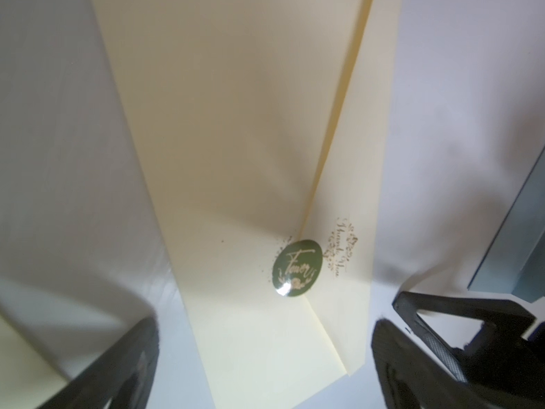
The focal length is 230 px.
Moving straight from the camera at a steady speed, which of the cream envelope or the round green seal would be reached sooner?
the cream envelope
If this photo were rotated 180 degrees, which would then sit nearer the bottom edge, the round green seal or the cream envelope?
the cream envelope
If a gradient fades the image to black at its top edge, which of the cream envelope or the round green seal would be dimmed more?
the cream envelope
